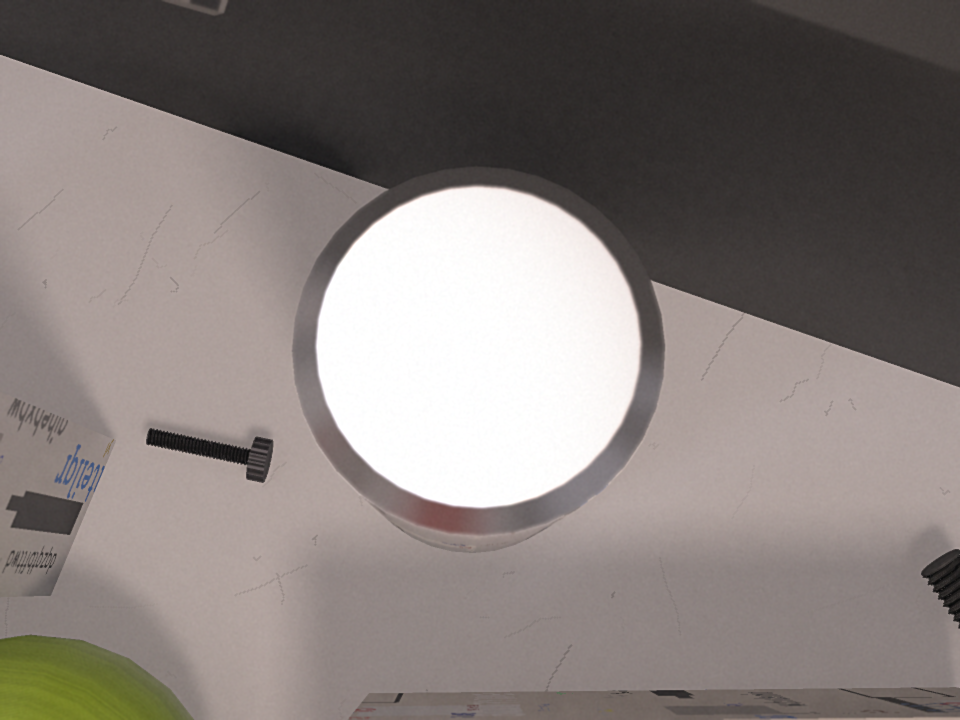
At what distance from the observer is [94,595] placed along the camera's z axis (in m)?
0.35

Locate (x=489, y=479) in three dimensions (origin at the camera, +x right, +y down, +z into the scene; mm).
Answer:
(1, 17, 226)

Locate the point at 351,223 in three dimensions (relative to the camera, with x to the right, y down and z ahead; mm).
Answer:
(-18, -20, 234)

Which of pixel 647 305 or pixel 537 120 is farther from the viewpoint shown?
pixel 537 120

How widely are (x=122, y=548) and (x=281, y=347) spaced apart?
56 mm

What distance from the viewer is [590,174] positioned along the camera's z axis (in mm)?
299

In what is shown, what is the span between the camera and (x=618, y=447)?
229mm

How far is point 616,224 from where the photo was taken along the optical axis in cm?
32.8

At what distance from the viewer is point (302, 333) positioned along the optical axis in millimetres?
231

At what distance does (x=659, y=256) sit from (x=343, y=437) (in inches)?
5.19

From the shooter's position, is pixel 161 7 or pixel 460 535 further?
pixel 161 7

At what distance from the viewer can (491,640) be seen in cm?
35.5

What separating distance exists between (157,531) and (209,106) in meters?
0.09

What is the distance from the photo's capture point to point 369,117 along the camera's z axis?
0.31 meters

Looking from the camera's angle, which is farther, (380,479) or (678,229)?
(678,229)

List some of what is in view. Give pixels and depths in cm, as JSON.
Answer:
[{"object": "bolt", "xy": [219, 451], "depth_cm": 35.4}]

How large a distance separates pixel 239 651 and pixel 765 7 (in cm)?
20.7

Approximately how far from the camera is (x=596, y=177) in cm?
29.9
